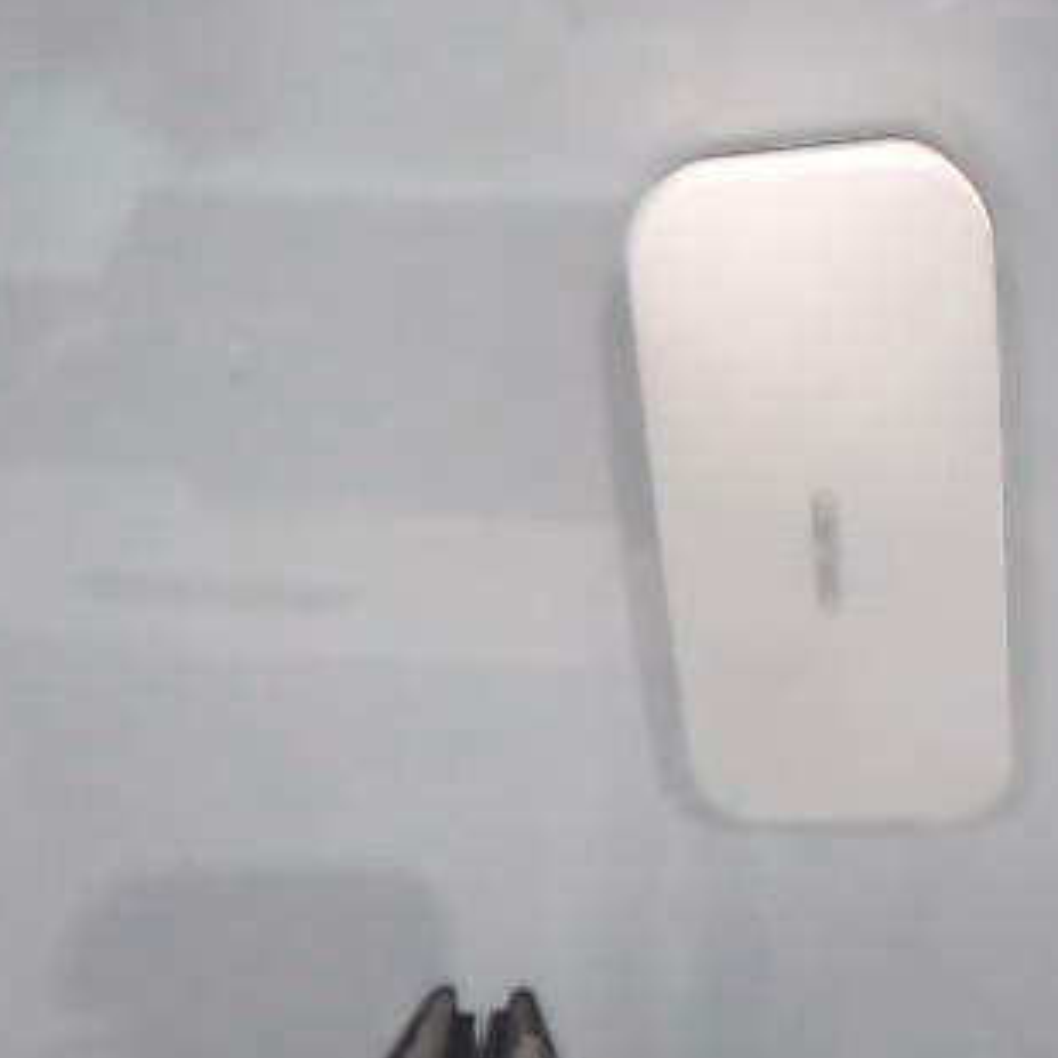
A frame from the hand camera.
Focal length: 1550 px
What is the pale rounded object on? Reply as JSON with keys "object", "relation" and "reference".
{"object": "pale rounded object", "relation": "on", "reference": "grey surface"}

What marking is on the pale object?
It has a small, narrow grey mark on its face.

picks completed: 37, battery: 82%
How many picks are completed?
37 picks

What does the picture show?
A pale, rounded rectangular object rests on a smooth grey surface, with two dark gripper tips visible at the bottom edge.

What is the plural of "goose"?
Geese

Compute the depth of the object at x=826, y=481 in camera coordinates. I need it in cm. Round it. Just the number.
29

